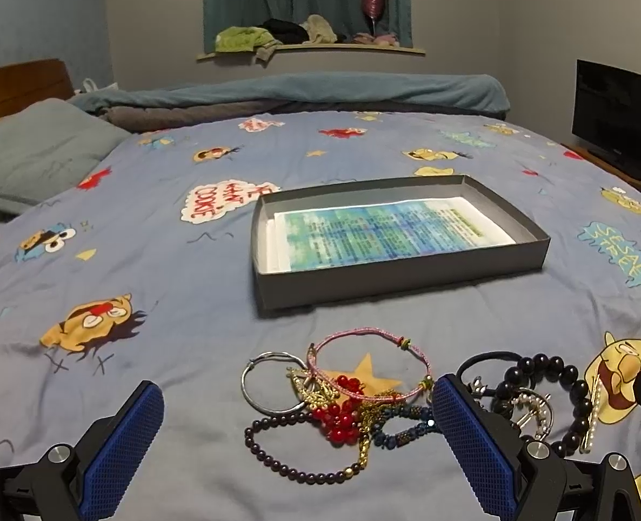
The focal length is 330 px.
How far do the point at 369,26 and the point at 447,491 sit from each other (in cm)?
316.9

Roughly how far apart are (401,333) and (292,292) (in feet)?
0.304

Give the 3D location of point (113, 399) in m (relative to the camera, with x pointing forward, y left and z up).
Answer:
(0.187, 0.146, -0.096)

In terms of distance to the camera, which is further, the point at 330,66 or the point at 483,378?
the point at 330,66

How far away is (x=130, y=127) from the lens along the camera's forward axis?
1.073 meters

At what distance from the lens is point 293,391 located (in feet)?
0.678

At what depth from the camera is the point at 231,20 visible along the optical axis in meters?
2.006

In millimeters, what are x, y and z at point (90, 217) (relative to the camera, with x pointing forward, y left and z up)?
(462, 384, 81)

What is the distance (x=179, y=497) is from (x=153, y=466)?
28 millimetres

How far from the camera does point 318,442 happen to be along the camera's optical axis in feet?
0.588

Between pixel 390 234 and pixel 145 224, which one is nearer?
pixel 390 234

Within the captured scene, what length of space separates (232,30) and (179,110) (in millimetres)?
1360

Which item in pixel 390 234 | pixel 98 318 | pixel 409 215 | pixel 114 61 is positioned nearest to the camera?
pixel 98 318

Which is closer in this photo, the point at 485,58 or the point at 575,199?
the point at 575,199

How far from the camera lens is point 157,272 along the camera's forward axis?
335 millimetres

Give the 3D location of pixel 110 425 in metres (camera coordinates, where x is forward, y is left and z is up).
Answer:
(0.069, 0.057, -0.044)

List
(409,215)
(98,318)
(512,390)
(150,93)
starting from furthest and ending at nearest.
(150,93) > (409,215) > (98,318) > (512,390)

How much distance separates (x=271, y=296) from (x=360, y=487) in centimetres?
16.2

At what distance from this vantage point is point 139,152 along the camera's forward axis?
0.794 metres

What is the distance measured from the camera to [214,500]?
146 millimetres

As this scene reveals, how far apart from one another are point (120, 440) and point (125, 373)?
0.172 m

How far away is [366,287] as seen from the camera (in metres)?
0.276

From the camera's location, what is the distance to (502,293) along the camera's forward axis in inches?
10.69
